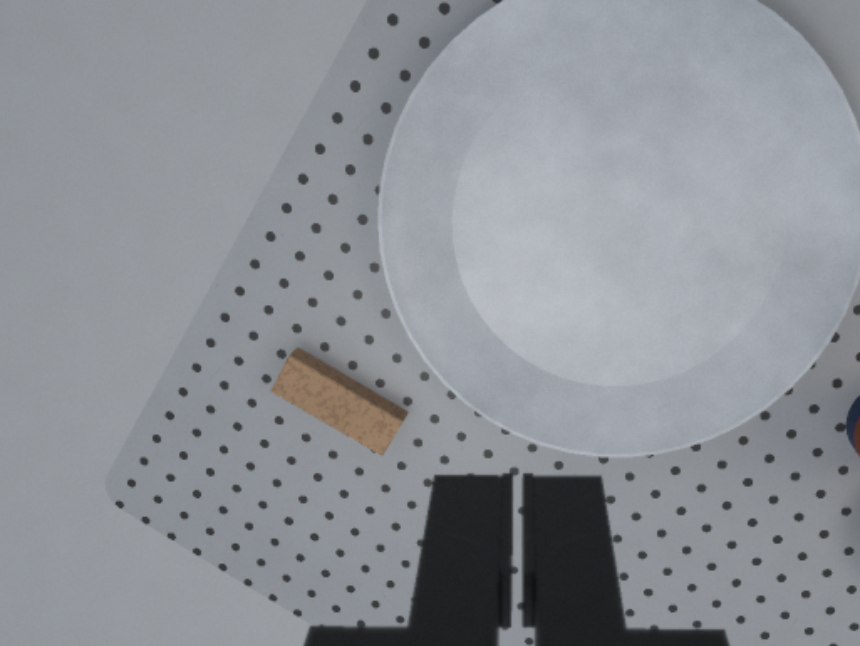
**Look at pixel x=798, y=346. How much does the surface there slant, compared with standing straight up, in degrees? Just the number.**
63

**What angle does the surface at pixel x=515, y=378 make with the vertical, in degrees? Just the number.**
68

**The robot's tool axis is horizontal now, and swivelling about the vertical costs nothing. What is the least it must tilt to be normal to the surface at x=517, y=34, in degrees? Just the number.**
65

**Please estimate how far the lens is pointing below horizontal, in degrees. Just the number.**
71

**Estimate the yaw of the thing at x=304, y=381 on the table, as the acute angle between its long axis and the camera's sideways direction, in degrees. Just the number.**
29

